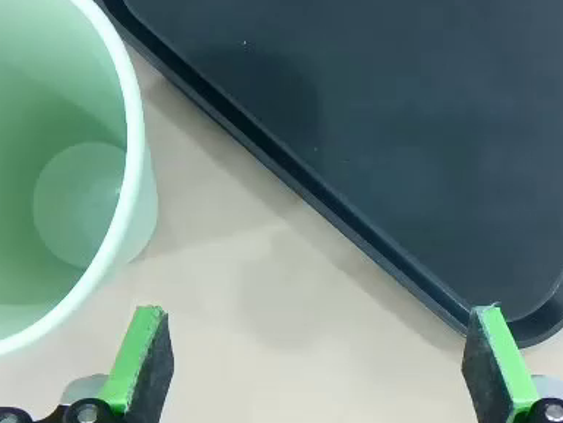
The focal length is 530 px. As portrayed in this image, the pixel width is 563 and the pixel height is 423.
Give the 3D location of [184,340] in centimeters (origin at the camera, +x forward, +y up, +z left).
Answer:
(25.4, -6.4, 4.8)

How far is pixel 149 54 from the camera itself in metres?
0.247

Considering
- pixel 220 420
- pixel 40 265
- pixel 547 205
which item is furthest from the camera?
pixel 547 205

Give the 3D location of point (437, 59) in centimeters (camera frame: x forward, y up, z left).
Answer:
(27.7, 8.5, -8.7)

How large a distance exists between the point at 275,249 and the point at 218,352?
0.059 m

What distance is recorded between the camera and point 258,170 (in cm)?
26.4

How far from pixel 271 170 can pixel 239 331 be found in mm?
81

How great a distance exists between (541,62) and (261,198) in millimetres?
190

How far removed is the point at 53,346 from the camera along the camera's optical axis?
0.245 meters

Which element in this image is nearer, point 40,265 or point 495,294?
point 40,265

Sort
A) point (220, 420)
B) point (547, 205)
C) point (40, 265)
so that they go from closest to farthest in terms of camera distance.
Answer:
point (40, 265) → point (220, 420) → point (547, 205)

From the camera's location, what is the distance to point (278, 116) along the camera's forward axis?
0.263m

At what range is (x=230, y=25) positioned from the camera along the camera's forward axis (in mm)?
262

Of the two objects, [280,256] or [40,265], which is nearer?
[40,265]

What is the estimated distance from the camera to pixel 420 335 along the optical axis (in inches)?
10.63

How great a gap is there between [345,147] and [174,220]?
3.69 inches

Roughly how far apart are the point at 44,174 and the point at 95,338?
0.279 ft

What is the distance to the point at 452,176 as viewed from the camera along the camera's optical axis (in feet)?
0.900

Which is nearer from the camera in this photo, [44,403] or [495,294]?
[44,403]

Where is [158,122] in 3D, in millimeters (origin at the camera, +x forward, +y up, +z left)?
(259, 44, 62)

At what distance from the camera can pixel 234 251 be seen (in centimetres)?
26.0

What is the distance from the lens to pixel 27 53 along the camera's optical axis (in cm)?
14.3

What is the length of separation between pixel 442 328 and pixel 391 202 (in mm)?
75
